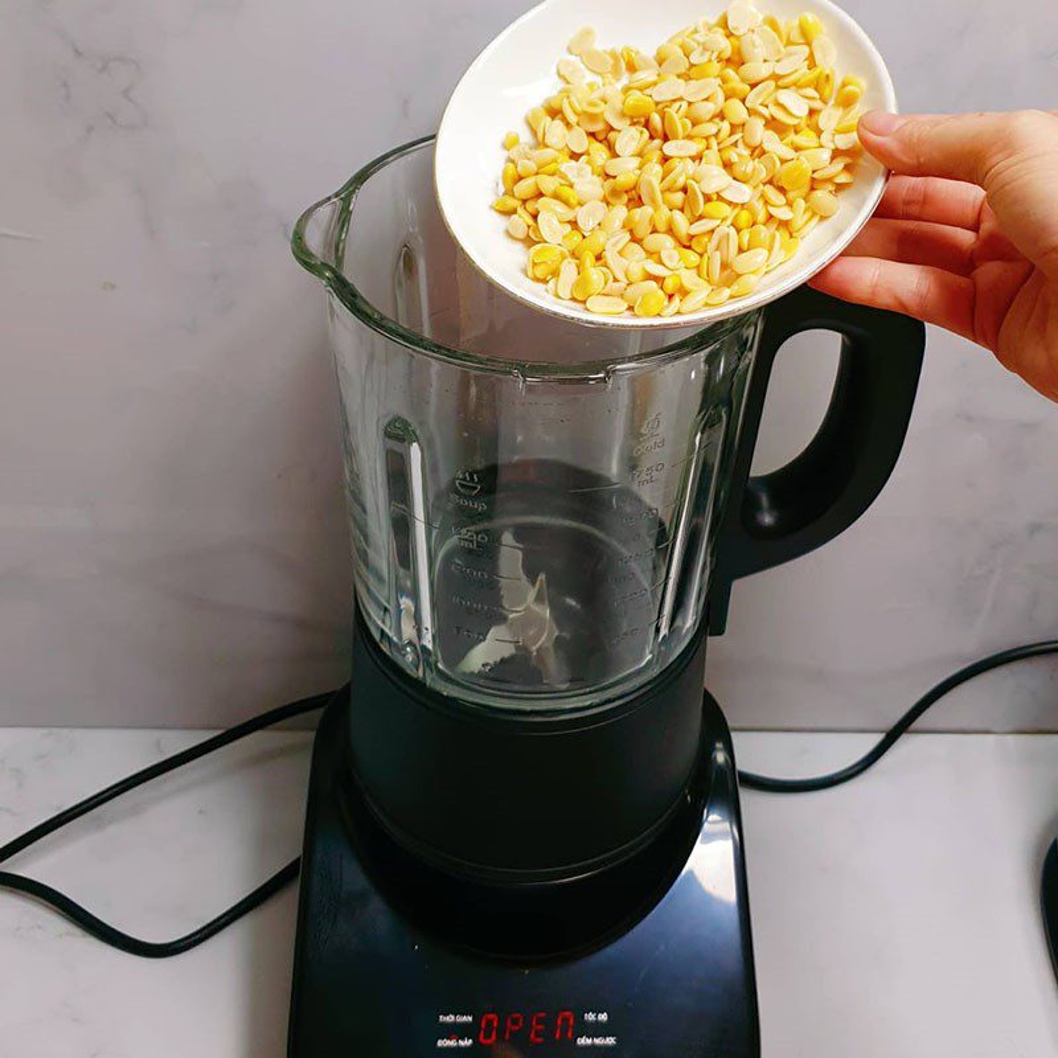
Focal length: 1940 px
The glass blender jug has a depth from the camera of 73.7cm.
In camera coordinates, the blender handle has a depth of 69.9cm.
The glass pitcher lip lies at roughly 61.4cm from the camera.
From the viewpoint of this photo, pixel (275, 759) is 88.7cm away.
